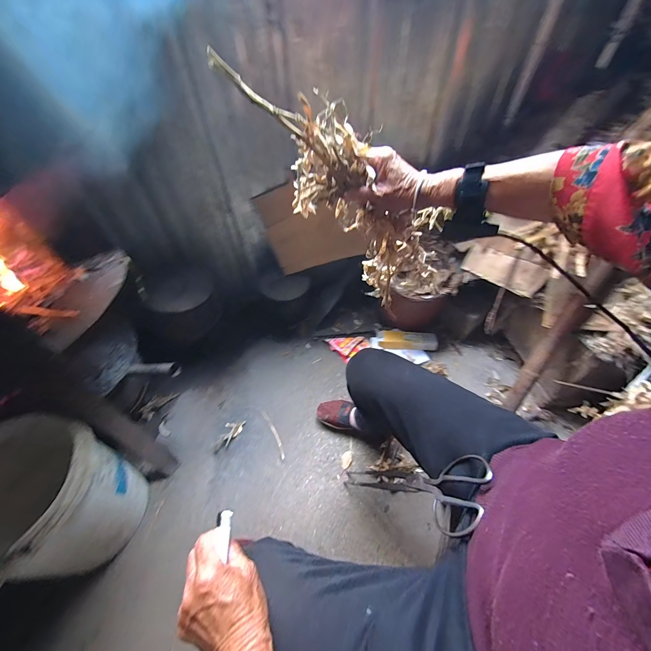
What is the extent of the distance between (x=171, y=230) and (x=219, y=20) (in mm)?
546

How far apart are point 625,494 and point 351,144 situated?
438 millimetres

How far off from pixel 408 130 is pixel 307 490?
1154 millimetres

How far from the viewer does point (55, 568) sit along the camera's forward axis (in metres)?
0.632

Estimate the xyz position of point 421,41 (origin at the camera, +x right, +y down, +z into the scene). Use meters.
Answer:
(0.249, -0.736, 0.756)

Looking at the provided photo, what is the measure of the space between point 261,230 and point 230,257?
0.508ft

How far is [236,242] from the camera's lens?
1040 millimetres

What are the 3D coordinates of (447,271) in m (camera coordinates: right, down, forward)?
(0.396, -0.175, 0.943)

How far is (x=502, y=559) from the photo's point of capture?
0.260 meters

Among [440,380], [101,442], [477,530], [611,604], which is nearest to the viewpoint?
[611,604]

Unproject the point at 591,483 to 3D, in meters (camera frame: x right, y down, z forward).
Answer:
(0.201, 0.119, 0.220)

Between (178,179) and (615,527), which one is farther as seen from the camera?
(178,179)

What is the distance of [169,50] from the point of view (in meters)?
0.649

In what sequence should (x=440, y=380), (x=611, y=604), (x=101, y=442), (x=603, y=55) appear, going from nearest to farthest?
(x=611, y=604), (x=440, y=380), (x=101, y=442), (x=603, y=55)

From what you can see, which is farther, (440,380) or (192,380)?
(192,380)

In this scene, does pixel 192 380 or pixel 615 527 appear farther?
pixel 192 380

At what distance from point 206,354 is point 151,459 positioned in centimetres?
36.3

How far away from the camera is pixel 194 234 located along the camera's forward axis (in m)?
0.983

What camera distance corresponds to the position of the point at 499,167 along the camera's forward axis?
0.357 meters

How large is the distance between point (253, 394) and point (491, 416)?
30.07 inches

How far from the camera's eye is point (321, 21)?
67.4 centimetres

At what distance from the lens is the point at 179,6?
59.3 centimetres

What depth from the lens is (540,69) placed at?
83.2cm
